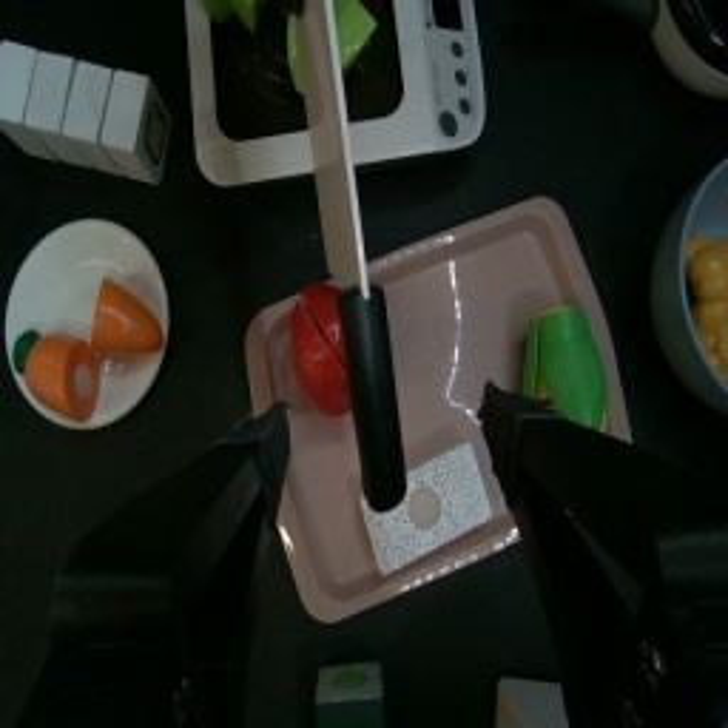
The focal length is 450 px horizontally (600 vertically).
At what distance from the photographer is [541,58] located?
32.7 cm

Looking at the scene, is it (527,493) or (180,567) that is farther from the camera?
(527,493)

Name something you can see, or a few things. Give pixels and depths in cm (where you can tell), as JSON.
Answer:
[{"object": "black handle", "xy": [371, 399]}, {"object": "pink tray", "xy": [499, 257], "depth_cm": 30.7}, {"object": "red strawberry", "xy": [314, 336]}]

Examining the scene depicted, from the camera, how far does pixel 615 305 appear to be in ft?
1.007

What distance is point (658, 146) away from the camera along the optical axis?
0.323 m

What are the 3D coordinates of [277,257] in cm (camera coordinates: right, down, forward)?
(-6.2, -5.4, 31.0)

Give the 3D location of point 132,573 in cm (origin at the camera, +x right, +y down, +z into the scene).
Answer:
(-3.7, 2.5, 7.1)

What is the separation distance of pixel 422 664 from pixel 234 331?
0.203 meters

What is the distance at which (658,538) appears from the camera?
0.235ft

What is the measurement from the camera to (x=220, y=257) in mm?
309

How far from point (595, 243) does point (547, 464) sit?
25.3cm

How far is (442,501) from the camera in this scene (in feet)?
0.913

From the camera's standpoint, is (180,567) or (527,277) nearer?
(180,567)

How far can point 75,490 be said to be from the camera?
0.946 ft

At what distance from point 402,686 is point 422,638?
25 millimetres

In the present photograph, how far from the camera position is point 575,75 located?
1.070 feet

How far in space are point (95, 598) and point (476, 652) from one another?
10.40 inches

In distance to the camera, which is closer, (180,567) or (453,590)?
(180,567)
